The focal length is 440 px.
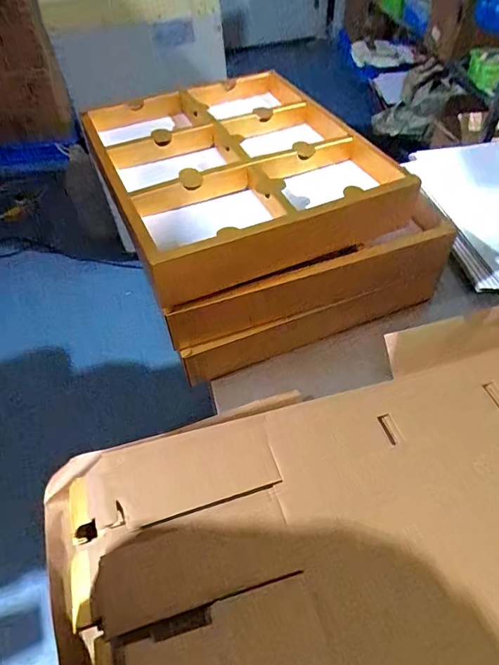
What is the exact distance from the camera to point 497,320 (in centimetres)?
68.0

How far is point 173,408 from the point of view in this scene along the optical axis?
0.710m

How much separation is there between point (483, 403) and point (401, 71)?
7.743 feet

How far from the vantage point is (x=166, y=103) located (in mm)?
790

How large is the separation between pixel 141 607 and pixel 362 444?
0.282 m

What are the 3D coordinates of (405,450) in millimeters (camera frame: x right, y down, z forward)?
(179, 135, 509)

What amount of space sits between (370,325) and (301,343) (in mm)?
129

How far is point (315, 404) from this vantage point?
1.795 ft

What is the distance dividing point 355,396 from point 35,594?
979 millimetres

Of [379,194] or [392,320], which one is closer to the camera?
[379,194]

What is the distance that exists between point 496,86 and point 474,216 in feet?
3.533

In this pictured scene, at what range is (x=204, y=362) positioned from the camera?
0.660 meters

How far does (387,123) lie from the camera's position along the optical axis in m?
2.107

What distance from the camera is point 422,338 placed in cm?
67.3

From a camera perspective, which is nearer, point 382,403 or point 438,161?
point 382,403

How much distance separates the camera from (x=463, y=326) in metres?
0.667

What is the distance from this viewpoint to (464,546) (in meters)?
0.439

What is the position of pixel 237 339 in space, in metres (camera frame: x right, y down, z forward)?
(-0.018, 0.010, 0.655)

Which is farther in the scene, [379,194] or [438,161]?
[438,161]

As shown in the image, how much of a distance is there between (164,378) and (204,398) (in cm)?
7.4

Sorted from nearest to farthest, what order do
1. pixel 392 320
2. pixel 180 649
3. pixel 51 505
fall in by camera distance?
pixel 180 649 < pixel 51 505 < pixel 392 320

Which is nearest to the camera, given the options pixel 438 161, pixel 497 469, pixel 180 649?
pixel 180 649

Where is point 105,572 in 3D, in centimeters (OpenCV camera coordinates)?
(-14.2, 23.6, 43.6)
